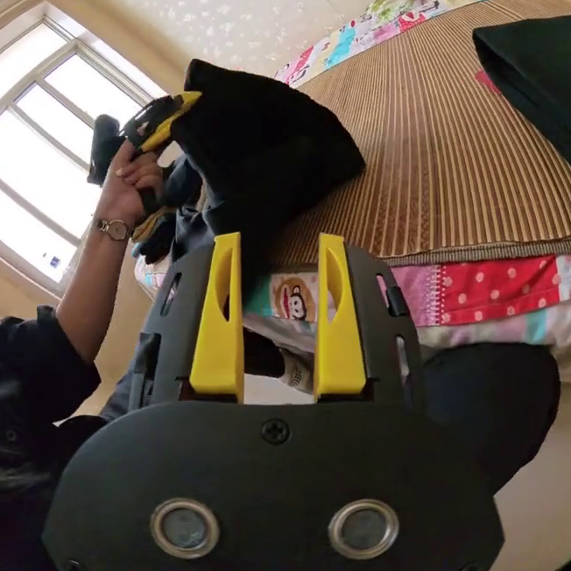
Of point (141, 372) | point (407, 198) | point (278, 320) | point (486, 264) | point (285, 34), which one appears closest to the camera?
point (141, 372)

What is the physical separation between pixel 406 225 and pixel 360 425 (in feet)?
0.717

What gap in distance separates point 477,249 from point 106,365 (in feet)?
5.598

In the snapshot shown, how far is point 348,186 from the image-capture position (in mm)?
302

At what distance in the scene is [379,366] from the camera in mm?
68

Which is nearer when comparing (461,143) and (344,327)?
(344,327)

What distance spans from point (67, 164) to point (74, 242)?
0.534 m

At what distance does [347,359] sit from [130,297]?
158.0 cm

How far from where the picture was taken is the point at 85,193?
1.194 m

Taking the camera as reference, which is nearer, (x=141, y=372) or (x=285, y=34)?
(x=141, y=372)

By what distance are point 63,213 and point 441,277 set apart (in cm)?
183.9

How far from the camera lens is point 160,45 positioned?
114.1cm

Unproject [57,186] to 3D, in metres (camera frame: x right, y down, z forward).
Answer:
(-1.470, -0.561, 1.060)

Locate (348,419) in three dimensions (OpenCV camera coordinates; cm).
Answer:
(1.5, 3.1, 5.3)

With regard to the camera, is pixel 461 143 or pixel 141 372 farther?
pixel 461 143

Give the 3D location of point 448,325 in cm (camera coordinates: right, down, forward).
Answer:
(13.5, 3.8, 18.1)

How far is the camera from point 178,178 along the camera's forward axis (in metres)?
0.568

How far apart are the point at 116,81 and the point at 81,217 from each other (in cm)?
110.4

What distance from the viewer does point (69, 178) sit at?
1.106m

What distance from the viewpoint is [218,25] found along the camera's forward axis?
3.225ft

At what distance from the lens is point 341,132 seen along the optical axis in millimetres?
265

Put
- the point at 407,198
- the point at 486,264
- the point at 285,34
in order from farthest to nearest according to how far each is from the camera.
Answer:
the point at 285,34 > the point at 407,198 > the point at 486,264

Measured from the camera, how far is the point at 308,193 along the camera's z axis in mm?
304
